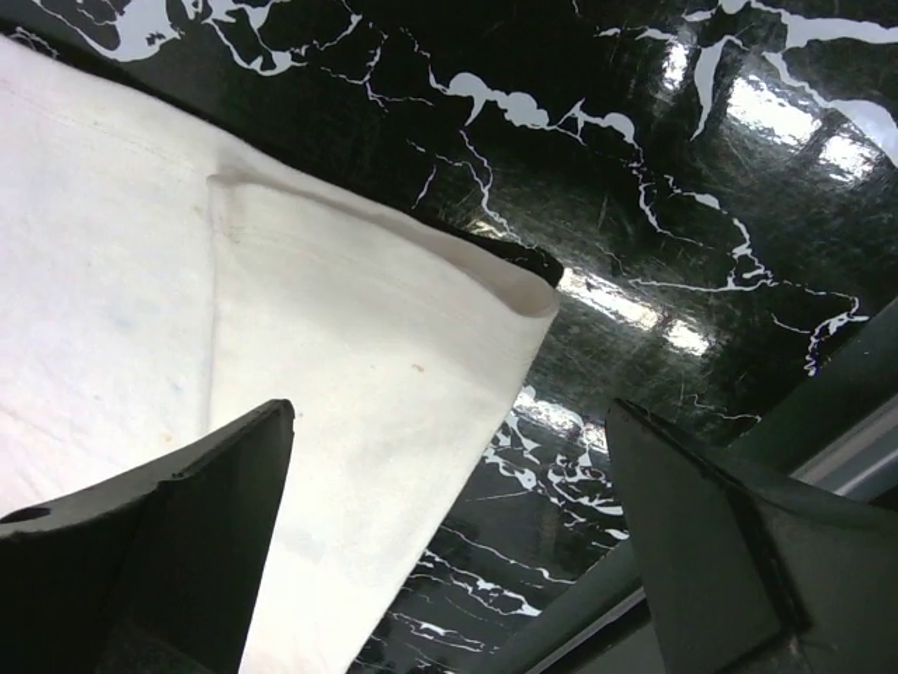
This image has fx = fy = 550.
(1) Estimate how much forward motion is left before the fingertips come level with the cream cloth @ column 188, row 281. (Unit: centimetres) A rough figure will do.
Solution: 7 centimetres
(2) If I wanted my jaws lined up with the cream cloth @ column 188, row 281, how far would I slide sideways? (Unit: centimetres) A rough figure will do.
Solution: 10 centimetres left
